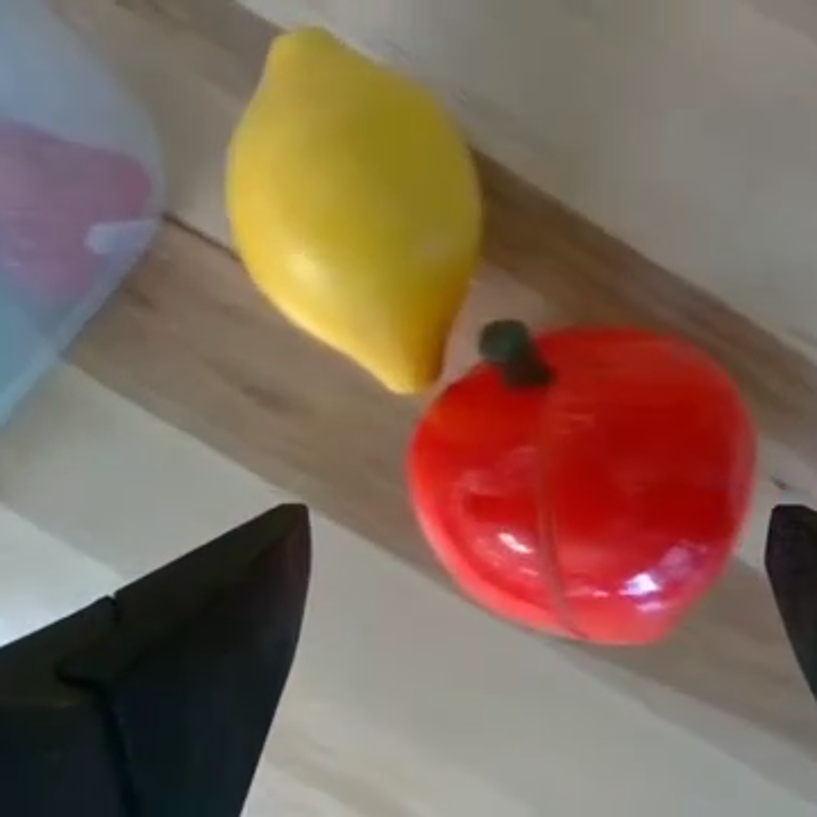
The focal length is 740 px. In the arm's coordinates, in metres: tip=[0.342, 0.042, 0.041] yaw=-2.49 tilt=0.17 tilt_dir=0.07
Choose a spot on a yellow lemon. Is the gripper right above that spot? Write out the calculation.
Yellow lemon: pixel (357, 205)
Spot straight below the gripper: (558, 533)
Error right in the image ≈ -0.033 m
Error up in the image ≈ 0.049 m
Image right, in the arm's axes = (cos(yaw), sin(yaw)) = (cos(-2.49), sin(-2.49)) = (-0.795, -0.606)
Image up, in the arm's axes = (-sin(yaw), cos(yaw)) = (0.606, -0.795)
Move = error right * image right + error up * image up = -0.033 * (-0.795, -0.606) + 0.049 * (0.606, -0.795) = (0.056, -0.019) m
New position = tip + move = (0.342, 0.042) + (0.056, -0.019) = (0.398, 0.023) m
Length of the move = sqrt(0.056^2 + (-0.019)^2) = 0.059 m
Lined up (within 0.02 m)? 0.059 >= 0.02, so no
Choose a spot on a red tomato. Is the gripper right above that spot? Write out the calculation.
Red tomato: pixel (579, 482)
Spot straight below the gripper: (558, 533)
Error right in the image ≈ 0.003 m
Error up in the image ≈ 0.008 m
Image right, in the arm's axes = (cos(yaw), sin(yaw)) = (cos(-2.49), sin(-2.49)) = (-0.795, -0.606)
Image up, in the arm's axes = (-sin(yaw), cos(yaw)) = (0.606, -0.795)
Move = error right * image right + error up * image up = 0.003 * (-0.795, -0.606) + 0.008 * (0.606, -0.795) = (0.002, -0.008) m
New position = tip + move = (0.342, 0.042) + (0.002, -0.008) = (0.344, 0.034) m
Length of the move = sqrt(0.002^2 + (-0.008)^2) = 0.008 m
Lined up (within 0.02 m)? 0.008 < 0.02, so yes
